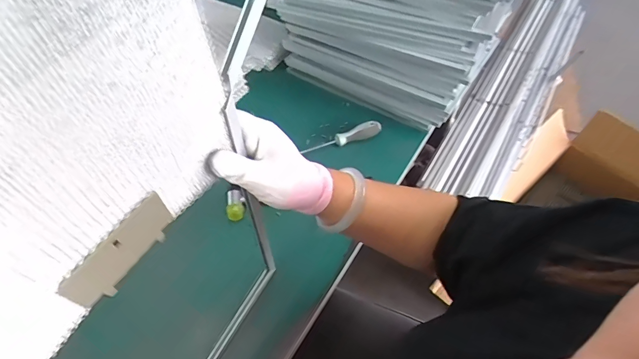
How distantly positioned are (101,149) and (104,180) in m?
0.022

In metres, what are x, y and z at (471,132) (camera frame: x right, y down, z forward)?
(0.442, -0.137, 1.103)

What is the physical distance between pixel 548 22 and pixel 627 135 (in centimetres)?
82.5

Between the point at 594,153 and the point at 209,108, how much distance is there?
1.175 meters

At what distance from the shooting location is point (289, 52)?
783mm

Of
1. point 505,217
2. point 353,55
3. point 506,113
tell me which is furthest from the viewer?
point 506,113

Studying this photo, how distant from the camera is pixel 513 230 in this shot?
0.335m

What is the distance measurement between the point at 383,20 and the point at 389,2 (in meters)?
0.027

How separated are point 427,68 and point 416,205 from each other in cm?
29.9

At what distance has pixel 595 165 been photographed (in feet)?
3.592

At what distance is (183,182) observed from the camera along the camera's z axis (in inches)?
12.24

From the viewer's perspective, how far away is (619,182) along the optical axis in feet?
3.598

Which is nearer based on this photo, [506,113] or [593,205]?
[593,205]

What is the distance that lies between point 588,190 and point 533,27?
0.880 metres

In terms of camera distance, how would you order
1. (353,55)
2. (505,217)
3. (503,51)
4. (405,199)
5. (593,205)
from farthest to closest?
(503,51) > (353,55) > (405,199) > (505,217) > (593,205)

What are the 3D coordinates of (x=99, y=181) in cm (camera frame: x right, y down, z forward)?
(-15.7, 0.1, 27.2)

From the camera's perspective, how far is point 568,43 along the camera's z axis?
1.394 m

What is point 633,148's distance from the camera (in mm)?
1043

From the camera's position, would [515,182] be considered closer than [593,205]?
No

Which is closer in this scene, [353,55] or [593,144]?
[353,55]

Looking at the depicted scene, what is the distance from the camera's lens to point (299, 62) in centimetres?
77.0

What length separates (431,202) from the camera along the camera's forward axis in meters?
0.439

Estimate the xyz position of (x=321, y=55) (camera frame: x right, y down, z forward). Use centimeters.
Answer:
(0.3, -23.3, 71.6)
